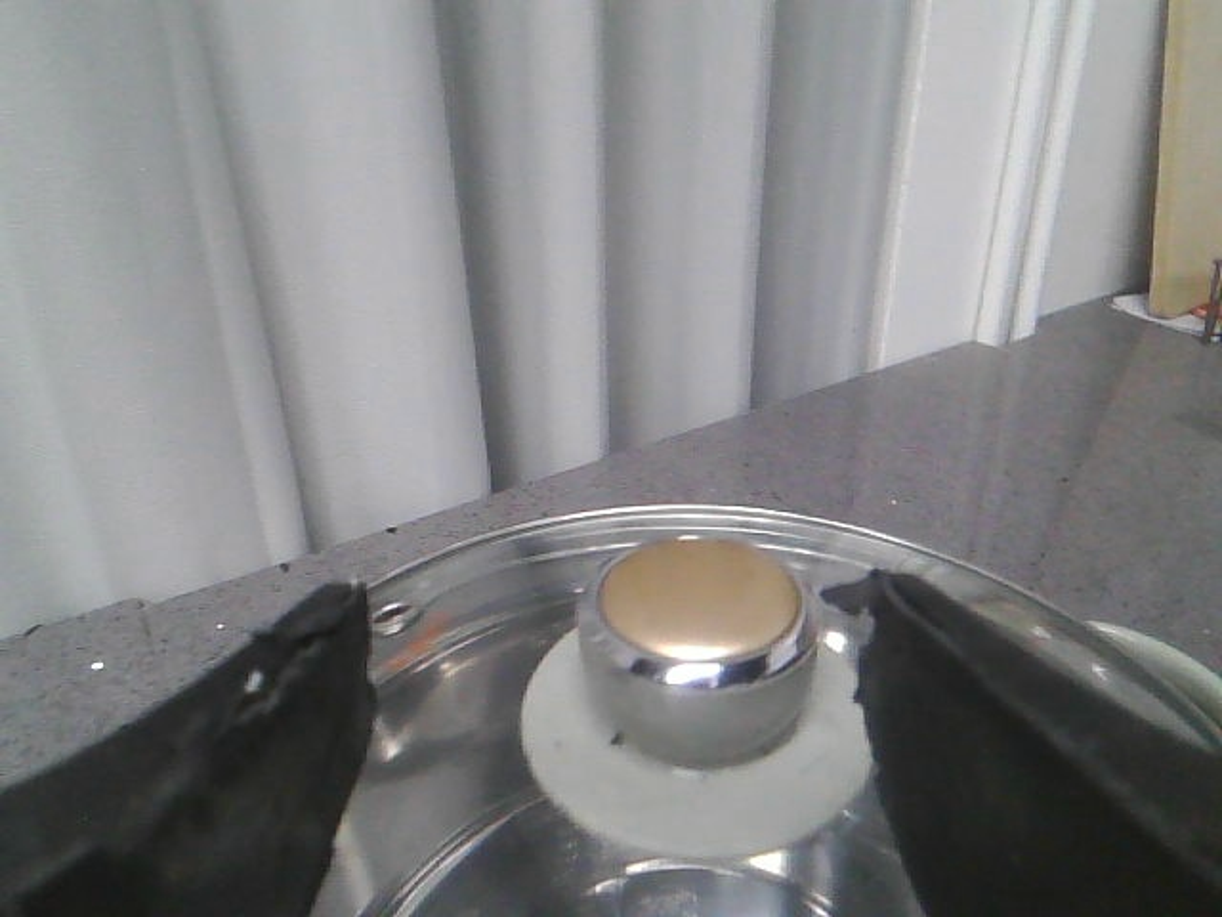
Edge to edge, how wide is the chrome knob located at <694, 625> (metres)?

0.041m

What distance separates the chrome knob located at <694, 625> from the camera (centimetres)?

16.7cm

